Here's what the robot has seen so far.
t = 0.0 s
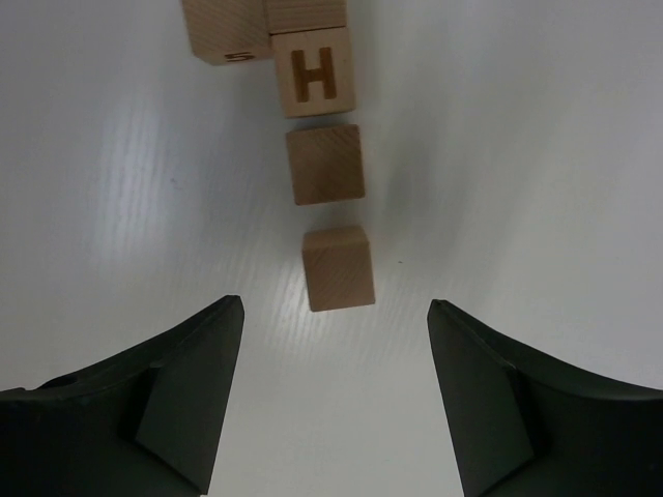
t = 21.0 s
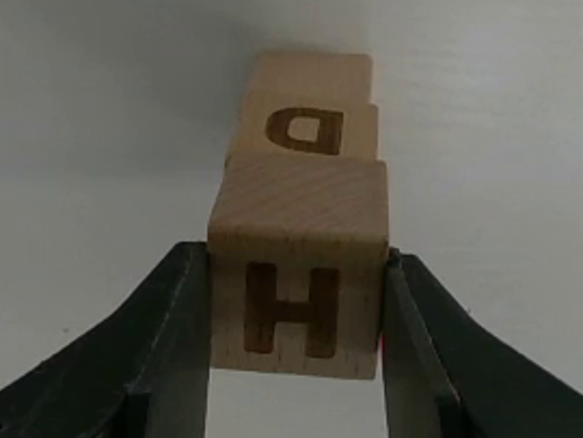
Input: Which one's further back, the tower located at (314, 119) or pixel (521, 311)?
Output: Pixel (521, 311).
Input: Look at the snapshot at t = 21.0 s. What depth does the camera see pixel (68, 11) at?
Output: 21.4 centimetres.
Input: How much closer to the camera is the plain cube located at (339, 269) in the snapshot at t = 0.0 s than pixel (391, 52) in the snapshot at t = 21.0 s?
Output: 4.0 centimetres.
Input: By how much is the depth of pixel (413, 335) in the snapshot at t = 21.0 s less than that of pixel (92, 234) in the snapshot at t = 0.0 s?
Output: 9.6 centimetres.
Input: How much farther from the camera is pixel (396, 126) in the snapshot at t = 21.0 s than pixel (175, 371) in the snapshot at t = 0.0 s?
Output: 13.0 centimetres.
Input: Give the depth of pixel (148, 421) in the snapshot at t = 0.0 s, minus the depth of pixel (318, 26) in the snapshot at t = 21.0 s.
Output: -12.9 centimetres.
